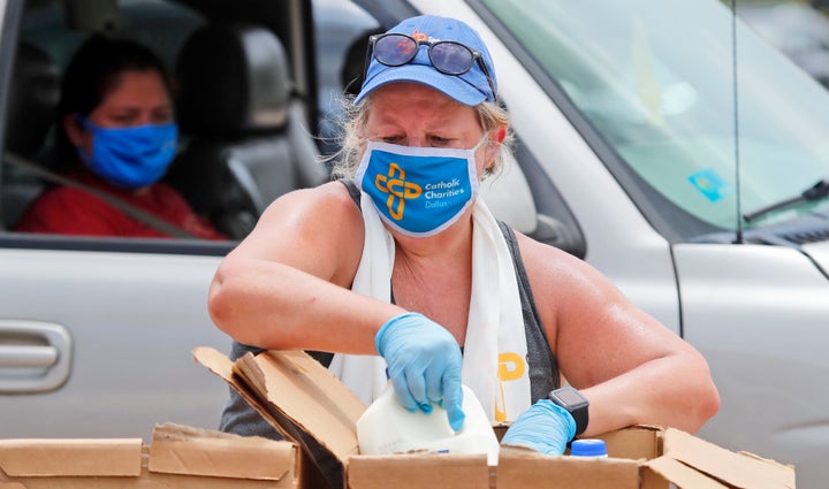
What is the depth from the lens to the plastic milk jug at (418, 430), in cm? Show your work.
Opposite edges: (355, 428), (497, 439)
Real size across the line of sight ≈ 14.7 cm
Apparent size = √((497 - 355)² + (439 - 428)²) = 142 px
Focal length ≈ 6840 px
Distance = focal length · real size / apparent size = 6840 · 14.7 / 142 = 708.1 cm
